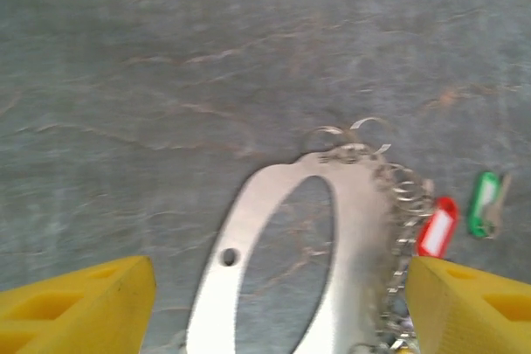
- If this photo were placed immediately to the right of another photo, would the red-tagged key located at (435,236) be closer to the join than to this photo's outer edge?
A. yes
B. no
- B
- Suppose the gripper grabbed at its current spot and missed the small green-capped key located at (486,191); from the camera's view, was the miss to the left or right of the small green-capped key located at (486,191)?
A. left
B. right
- A
